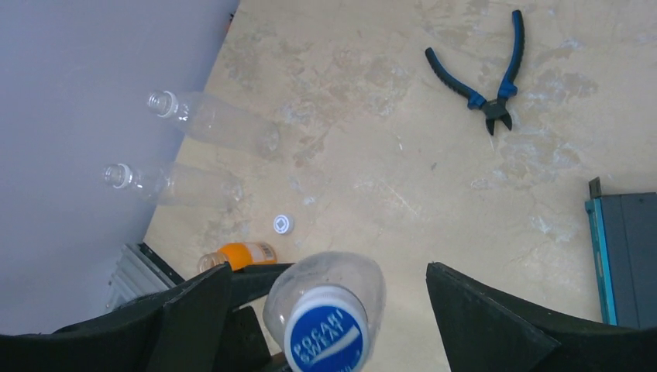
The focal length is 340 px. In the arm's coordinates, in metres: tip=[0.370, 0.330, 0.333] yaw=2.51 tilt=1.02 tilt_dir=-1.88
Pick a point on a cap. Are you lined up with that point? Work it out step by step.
Cap: pixel (327, 336)
Going straight down, the gripper lands at: (329, 272)
Offset right in the image ~ 0.013 m
Offset up in the image ~ -0.021 m
Image right, in the arm's axes = (cos(yaw), sin(yaw)) = (cos(2.51), sin(2.51)) = (-0.807, 0.590)
Image up, in the arm's axes = (-sin(yaw), cos(yaw)) = (-0.590, -0.807)
Move = offset right * image right + offset up * image up = 0.013 * (-0.807, 0.590) + (-0.021) * (-0.590, -0.807) = (0.002, 0.025) m
Target = tip + move = (0.370, 0.330) + (0.002, 0.025) = (0.372, 0.355) m
Length of the move = sqrt(0.002**2 + 0.025**2) = 0.025 m
Lined up (within 0.02 m)? 0.025 >= 0.02, so no
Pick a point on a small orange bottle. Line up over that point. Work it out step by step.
Small orange bottle: pixel (242, 255)
Going straight down, the gripper lands at: (329, 272)
Offset right in the image ~ -0.266 m
Offset up in the image ~ 0.015 m
Image right, in the arm's axes = (cos(yaw), sin(yaw)) = (cos(2.51), sin(2.51)) = (-0.807, 0.590)
Image up, in the arm's axes = (-sin(yaw), cos(yaw)) = (-0.590, -0.807)
Move = offset right * image right + offset up * image up = -0.266 * (-0.807, 0.590) + 0.015 * (-0.590, -0.807) = (0.206, -0.169) m
Target = tip + move = (0.370, 0.330) + (0.206, -0.169) = (0.576, 0.161) m
Length of the move = sqrt(0.206**2 + (-0.169)**2) = 0.266 m
Lined up to begin with (within 0.02 m)? 0.266 >= 0.02, so no
